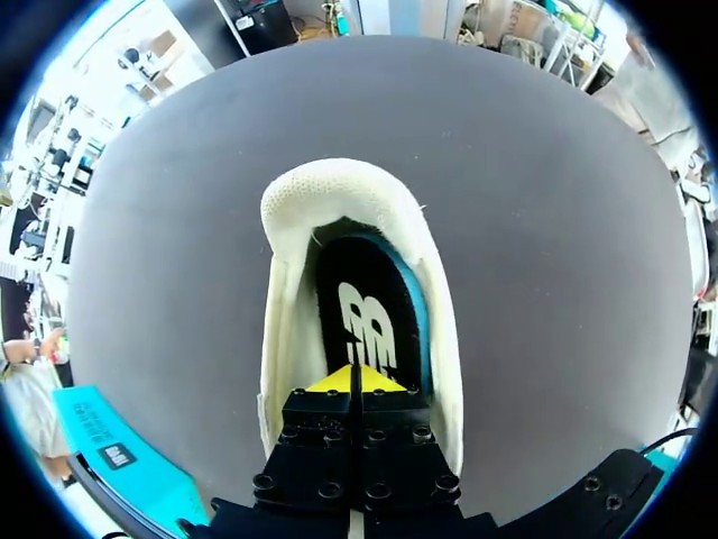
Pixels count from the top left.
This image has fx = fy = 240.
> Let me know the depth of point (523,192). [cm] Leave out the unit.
16.3
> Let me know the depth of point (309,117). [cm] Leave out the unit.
20.0
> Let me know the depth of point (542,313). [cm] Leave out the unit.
14.8
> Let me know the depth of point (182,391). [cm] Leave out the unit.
17.9
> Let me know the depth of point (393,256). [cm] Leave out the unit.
8.0
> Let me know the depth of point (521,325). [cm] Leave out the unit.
15.0
